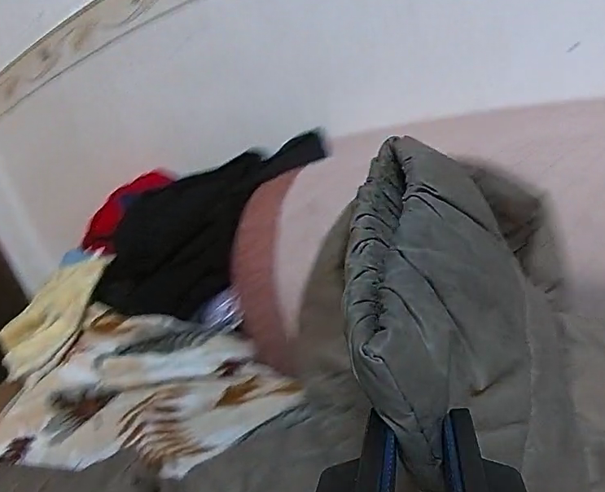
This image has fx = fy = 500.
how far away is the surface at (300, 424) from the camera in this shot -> 0.511 m
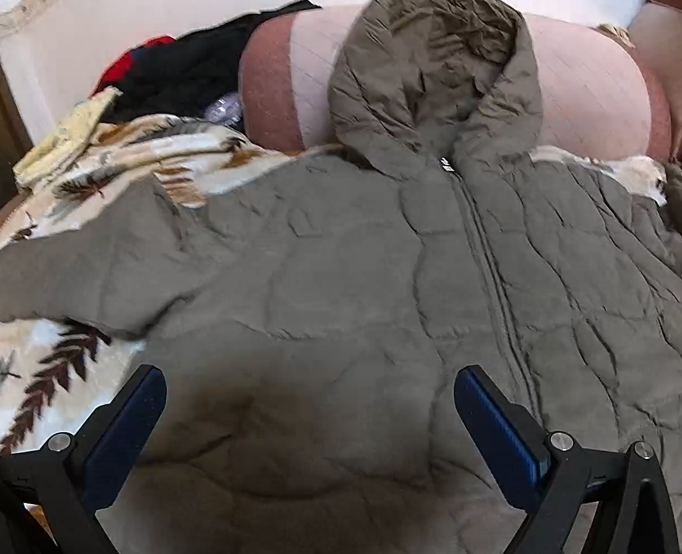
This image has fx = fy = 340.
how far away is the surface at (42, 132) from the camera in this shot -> 0.724 m
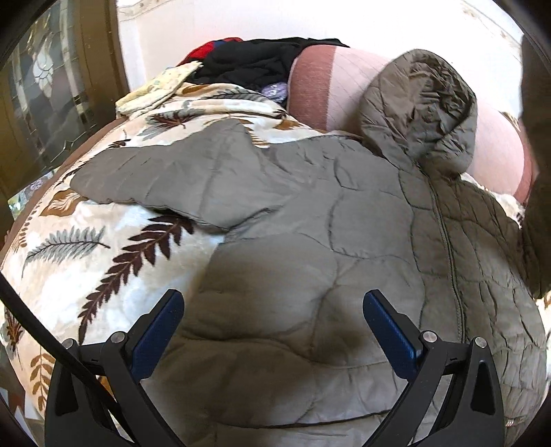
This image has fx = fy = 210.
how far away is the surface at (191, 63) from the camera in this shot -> 0.495 m
